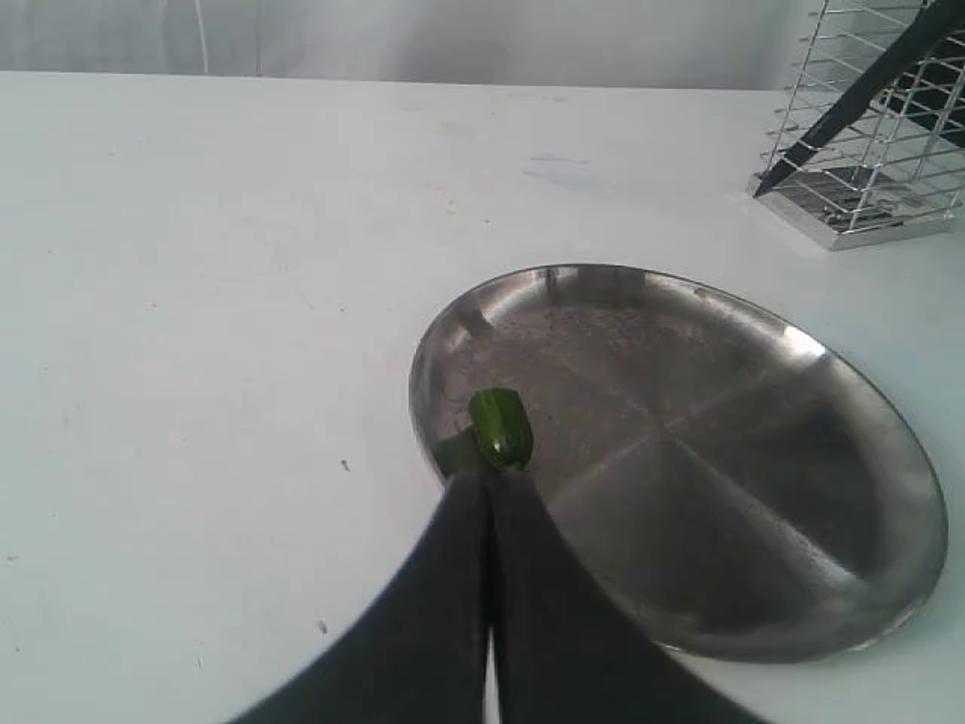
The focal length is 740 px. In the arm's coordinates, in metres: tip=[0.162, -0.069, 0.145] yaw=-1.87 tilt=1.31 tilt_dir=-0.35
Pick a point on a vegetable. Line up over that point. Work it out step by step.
Vegetable: at (501, 423)
Spot straight below the gripper: below the picture
Error right in the picture ≈ 0.031 m
Error up in the picture ≈ 0.164 m
Picture right, in the arm's axes = (cos(yaw), sin(yaw)) = (cos(-1.87), sin(-1.87)) = (-0.295, -0.956)
Picture up, in the arm's axes = (-sin(yaw), cos(yaw)) = (0.956, -0.295)
Move = error right · picture right + error up · picture up = 0.031 · (-0.295, -0.956) + 0.164 · (0.956, -0.295) = (0.148, -0.078) m
Target = tip + move = (0.162, -0.069) + (0.148, -0.078) = (0.310, -0.147) m
Distance to move = √(0.148² + (-0.078)²) = 0.167 m
Lined up before moving (within 0.02 m)? 0.167 ≥ 0.02, so no
